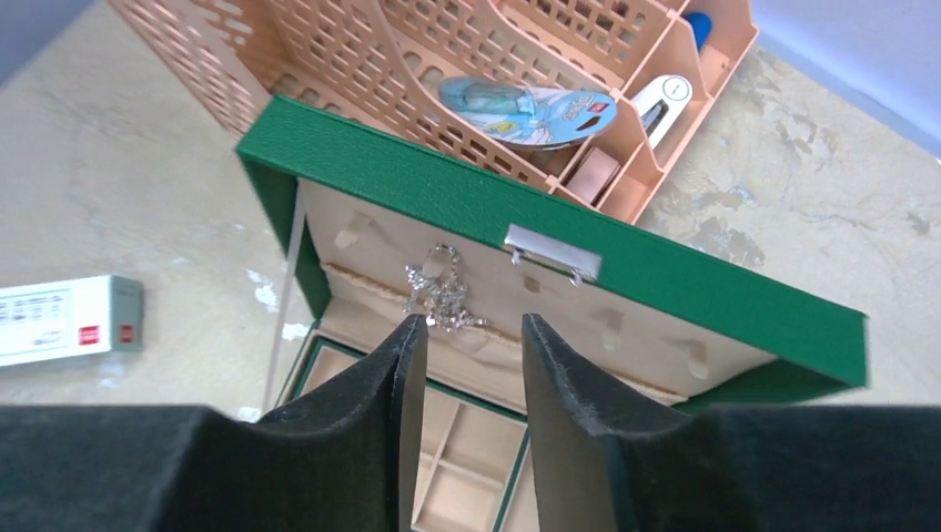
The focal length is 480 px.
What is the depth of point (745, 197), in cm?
41.2
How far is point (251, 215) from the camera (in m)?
0.384
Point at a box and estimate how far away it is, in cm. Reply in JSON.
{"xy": [67, 318], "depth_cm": 32.7}
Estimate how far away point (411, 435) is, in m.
0.111
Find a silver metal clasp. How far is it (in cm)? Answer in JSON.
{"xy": [527, 244], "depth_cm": 15.6}
